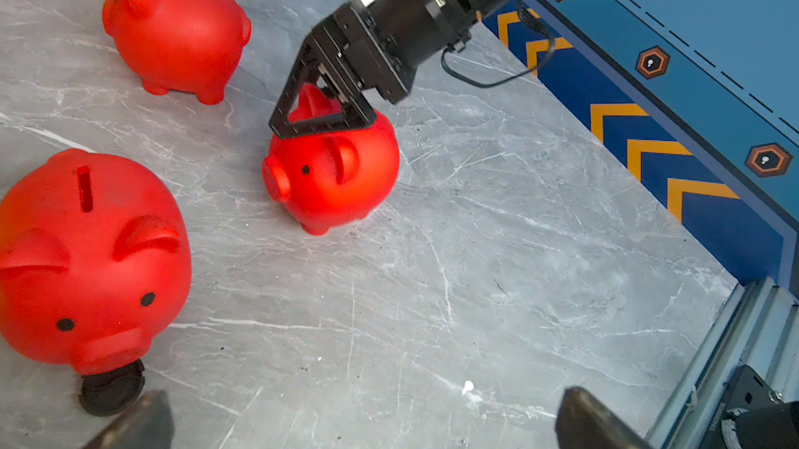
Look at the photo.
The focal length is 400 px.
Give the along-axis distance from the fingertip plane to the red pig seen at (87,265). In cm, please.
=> About 9.7 centimetres along the axis.
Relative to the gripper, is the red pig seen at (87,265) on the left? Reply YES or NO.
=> YES
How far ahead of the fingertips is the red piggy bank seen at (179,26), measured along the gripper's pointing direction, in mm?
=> Approximately 303 millimetres.
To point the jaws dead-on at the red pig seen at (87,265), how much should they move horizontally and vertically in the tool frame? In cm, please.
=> It's 13.8 centimetres to the left and 3.5 centimetres down in the gripper's frame.
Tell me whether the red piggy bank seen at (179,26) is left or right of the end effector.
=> Should be left.
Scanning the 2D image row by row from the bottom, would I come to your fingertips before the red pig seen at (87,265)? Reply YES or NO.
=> YES.
